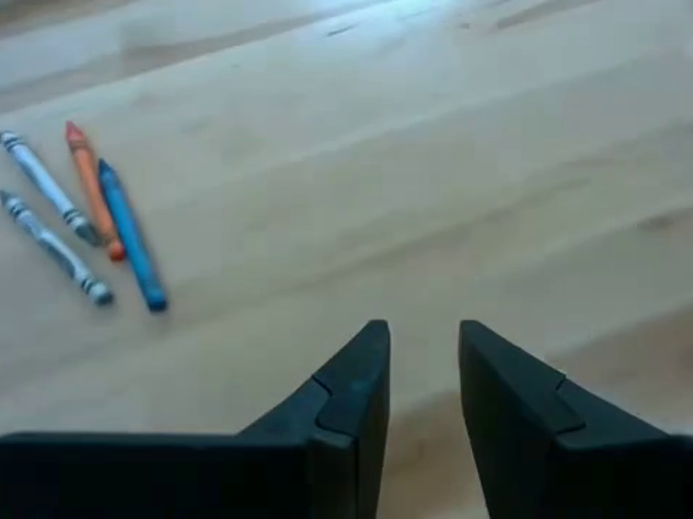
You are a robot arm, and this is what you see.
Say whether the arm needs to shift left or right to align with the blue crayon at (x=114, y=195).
left

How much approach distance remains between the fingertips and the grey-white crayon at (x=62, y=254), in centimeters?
approximately 11.7 cm

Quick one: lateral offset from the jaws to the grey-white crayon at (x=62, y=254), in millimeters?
left by 168 mm

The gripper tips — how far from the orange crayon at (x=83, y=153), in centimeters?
approximately 23.2 cm

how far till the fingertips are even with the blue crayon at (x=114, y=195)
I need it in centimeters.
approximately 13.7 cm

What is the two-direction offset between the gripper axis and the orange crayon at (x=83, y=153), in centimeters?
left by 17.1 cm, then up by 2.6 cm

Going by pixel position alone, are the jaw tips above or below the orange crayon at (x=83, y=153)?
below

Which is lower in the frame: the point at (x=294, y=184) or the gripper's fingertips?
the gripper's fingertips

